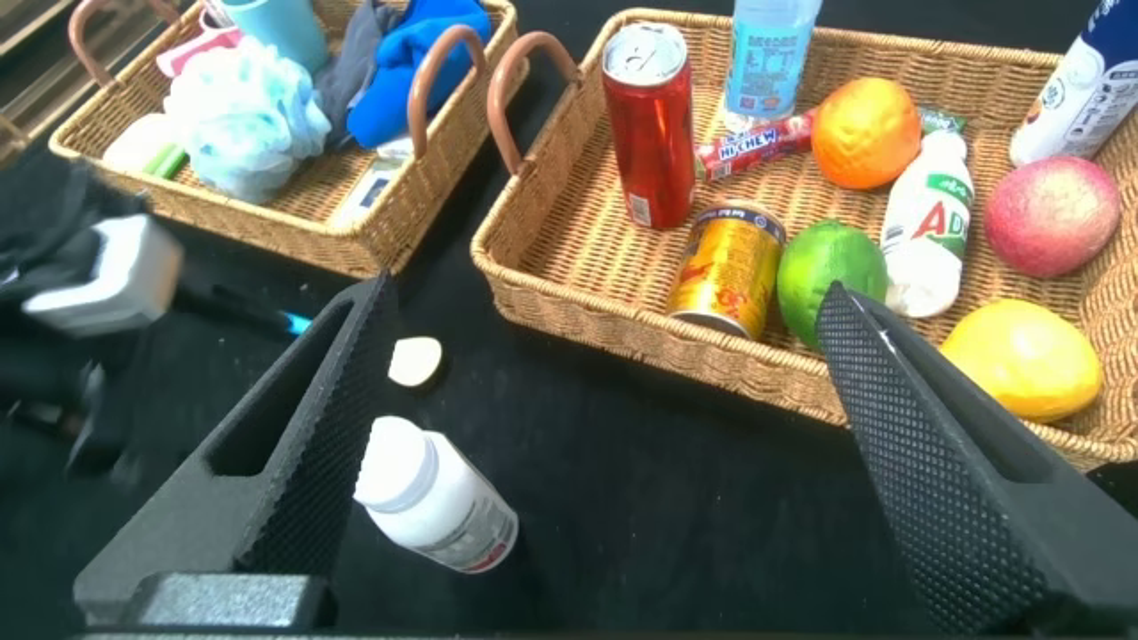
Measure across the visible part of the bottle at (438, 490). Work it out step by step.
Actual size: about 5.0 cm
Edge pixels: (390, 539), (468, 461)
Size in pixels = sqrt((468 - 390)^2 + (539 - 461)^2) = 110 px
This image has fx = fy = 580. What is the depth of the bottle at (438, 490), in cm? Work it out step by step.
Depth = focal length * actual size / size in pixels = 580 * 5.0 / 110 = 26.4 cm
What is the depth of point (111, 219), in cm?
24.5
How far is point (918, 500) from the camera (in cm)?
9.1
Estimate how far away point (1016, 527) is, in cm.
7.2
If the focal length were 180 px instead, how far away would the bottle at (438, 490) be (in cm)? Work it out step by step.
Depth = focal length * actual size / size in pixels = 180 * 5.0 / 110 = 8.2 cm
